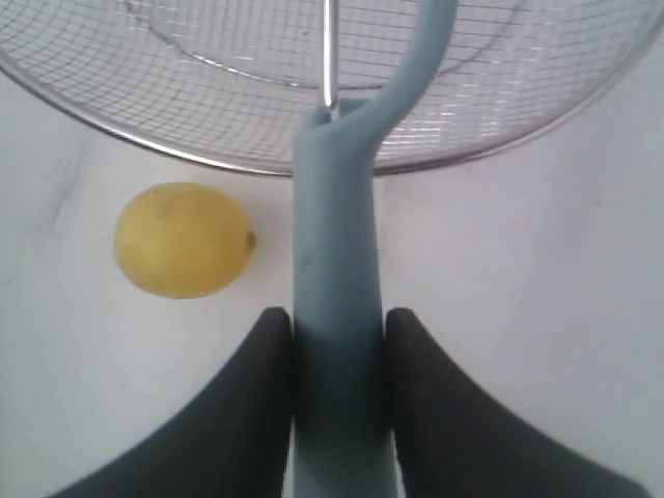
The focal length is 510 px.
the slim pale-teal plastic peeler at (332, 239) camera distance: 10.9 cm
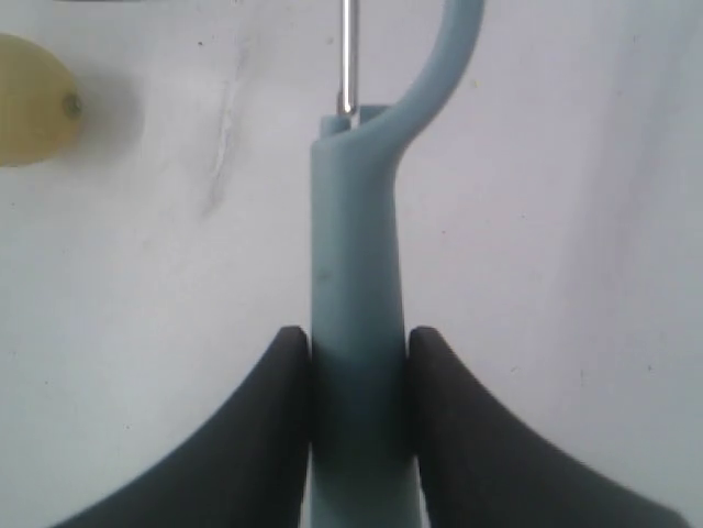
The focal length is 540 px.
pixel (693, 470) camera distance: 22.4 cm
